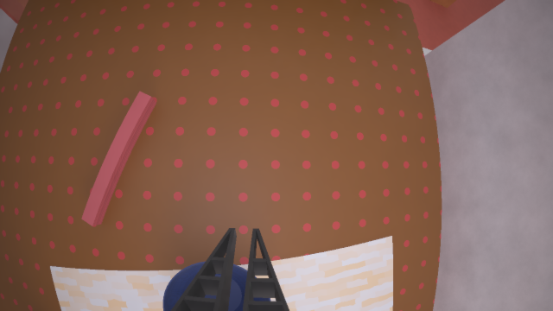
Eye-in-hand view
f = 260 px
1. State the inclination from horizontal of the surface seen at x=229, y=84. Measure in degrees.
~0 degrees
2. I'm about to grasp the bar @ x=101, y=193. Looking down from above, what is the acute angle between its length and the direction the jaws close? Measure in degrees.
~65 degrees
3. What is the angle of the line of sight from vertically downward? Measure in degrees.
~12 degrees
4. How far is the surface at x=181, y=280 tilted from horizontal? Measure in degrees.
~59 degrees
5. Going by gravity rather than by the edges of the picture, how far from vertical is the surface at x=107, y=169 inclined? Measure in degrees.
~90 degrees
